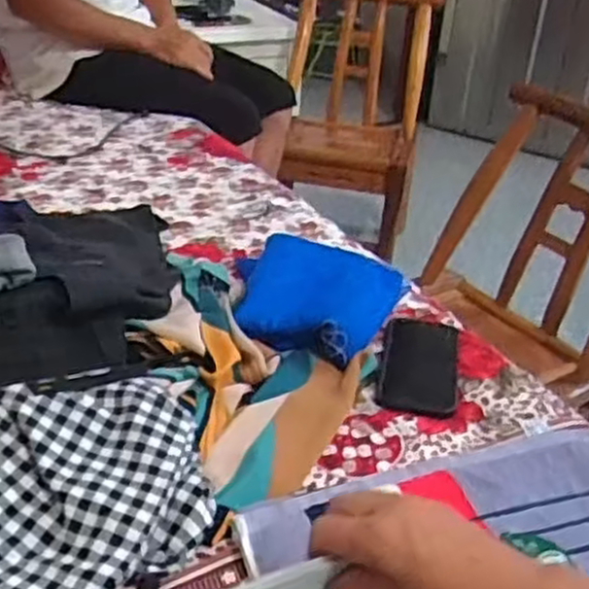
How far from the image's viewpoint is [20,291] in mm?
680

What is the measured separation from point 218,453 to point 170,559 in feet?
0.367

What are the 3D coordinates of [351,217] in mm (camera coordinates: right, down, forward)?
(154, -209, 2101)

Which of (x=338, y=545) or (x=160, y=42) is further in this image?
(x=160, y=42)

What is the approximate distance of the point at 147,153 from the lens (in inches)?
49.91

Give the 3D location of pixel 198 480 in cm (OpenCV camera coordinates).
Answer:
(-7.4, 14.5, 60.6)

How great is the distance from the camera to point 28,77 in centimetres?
144.0

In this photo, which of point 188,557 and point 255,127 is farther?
point 255,127

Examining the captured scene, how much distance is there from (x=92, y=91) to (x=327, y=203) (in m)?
0.828

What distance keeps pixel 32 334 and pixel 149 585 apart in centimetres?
23.5

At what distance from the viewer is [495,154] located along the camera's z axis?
1250 mm

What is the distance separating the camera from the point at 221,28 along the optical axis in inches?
78.05

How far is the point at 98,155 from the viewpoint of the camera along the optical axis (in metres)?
1.261

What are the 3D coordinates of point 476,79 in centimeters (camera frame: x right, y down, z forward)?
(59.1, -69.8, 250.9)

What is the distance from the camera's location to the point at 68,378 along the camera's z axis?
0.658m

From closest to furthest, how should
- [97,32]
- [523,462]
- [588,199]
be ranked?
1. [523,462]
2. [588,199]
3. [97,32]

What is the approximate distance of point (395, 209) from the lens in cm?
174.3

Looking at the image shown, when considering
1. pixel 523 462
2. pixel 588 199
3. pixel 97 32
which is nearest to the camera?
pixel 523 462

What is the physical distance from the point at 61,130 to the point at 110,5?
0.938 feet

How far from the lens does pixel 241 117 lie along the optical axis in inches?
57.30

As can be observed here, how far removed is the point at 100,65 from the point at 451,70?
145.0 cm

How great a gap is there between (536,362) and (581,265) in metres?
0.167
